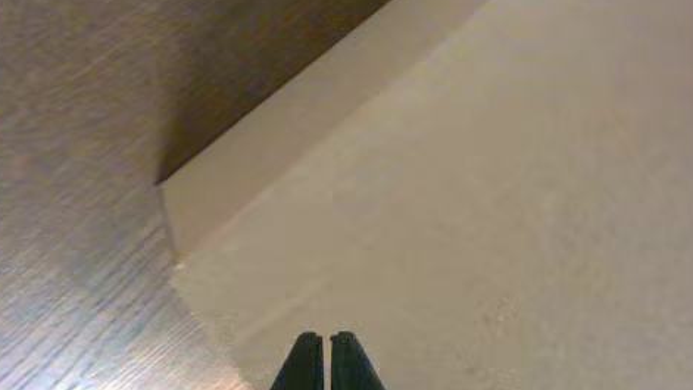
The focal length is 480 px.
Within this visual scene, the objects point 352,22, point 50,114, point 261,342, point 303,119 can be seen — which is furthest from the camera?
point 352,22

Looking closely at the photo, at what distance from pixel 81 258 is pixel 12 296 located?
0.032 m

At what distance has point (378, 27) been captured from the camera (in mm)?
208

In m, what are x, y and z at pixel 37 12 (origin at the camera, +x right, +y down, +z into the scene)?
(-0.121, -0.072, 0.182)

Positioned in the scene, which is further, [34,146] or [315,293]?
[34,146]

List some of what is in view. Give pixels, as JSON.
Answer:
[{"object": "tan flap lid", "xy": [526, 186]}]

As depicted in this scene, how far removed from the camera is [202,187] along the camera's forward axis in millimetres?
173

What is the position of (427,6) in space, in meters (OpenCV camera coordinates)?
(0.031, -0.073, 0.184)

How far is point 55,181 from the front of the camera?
199 mm

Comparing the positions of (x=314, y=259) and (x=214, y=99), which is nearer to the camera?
(x=314, y=259)

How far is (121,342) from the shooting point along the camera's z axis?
0.749 feet

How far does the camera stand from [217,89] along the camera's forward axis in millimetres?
217

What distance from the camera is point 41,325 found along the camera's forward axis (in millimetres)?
212

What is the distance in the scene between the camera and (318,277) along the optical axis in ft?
0.437

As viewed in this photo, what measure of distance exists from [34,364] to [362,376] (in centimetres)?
20.8

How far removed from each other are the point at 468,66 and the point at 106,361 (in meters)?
0.211

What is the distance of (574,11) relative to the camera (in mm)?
148

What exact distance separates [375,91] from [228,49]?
0.102 m
